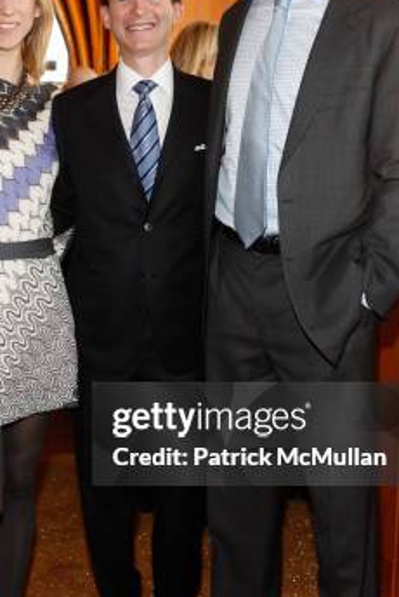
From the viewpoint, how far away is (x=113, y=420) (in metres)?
2.40

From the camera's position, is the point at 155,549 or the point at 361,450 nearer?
the point at 361,450

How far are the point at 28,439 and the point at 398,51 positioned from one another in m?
1.19

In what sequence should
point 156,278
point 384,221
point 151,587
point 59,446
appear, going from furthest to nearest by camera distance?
1. point 59,446
2. point 151,587
3. point 156,278
4. point 384,221

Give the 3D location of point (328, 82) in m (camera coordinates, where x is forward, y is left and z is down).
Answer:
(2.00, -0.27, -0.45)

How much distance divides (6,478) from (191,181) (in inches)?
32.7

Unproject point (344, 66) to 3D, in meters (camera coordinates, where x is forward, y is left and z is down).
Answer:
(1.99, -0.30, -0.48)

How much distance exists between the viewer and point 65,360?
222 centimetres

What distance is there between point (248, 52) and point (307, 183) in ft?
1.25

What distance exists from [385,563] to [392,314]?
75cm

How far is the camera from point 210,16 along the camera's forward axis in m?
17.6

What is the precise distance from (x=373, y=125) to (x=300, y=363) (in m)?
0.54

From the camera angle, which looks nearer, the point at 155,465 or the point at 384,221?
the point at 384,221

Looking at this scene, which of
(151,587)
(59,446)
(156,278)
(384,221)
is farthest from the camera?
(59,446)

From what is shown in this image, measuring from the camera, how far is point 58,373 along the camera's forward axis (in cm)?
220

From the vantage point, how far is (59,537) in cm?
349

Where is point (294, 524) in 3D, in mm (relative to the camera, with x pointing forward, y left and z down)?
(3677, -357, 855)

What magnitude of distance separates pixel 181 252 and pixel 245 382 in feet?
1.15

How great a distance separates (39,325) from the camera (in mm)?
2136

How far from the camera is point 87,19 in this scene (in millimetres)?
9716

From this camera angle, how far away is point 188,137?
2317 millimetres

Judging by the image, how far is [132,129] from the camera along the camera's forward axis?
2.31m

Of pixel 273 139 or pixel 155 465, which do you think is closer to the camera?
pixel 273 139
